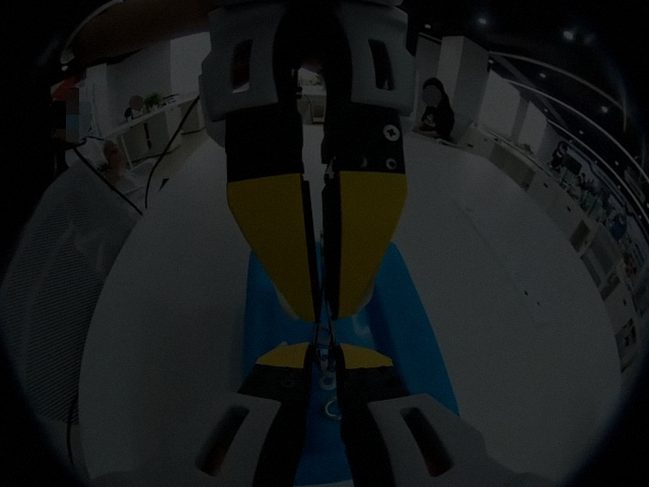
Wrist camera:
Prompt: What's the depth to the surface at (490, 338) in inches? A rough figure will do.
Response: ~7 inches

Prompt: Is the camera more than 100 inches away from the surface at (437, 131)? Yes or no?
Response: No

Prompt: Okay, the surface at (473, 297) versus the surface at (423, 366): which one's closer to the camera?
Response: The surface at (423, 366)

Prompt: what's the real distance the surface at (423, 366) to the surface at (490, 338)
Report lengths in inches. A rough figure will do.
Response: ~5 inches

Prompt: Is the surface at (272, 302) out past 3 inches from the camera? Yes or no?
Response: Yes

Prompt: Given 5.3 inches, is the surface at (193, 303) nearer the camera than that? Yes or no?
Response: No

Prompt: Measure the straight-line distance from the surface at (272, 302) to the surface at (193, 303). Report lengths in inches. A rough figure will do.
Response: ~3 inches

